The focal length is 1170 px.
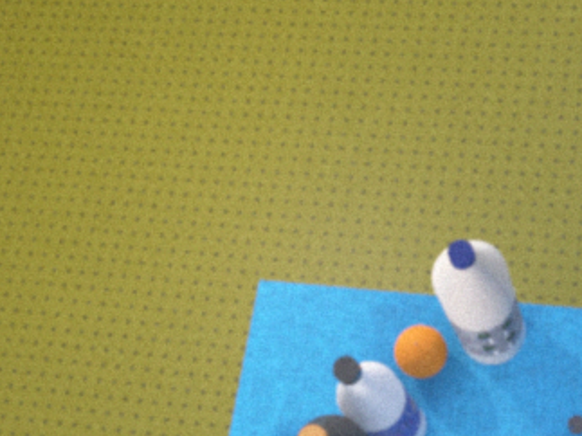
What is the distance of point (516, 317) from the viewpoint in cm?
143.1

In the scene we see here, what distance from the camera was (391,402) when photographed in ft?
4.41

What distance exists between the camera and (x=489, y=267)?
4.263 feet

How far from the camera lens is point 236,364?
2337mm

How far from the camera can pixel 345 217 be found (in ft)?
7.85

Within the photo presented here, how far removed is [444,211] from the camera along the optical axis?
2.34 meters

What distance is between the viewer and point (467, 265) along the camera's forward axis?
1.27 meters

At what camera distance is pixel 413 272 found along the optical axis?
90.86 inches

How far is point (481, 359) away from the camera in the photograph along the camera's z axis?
1513 mm
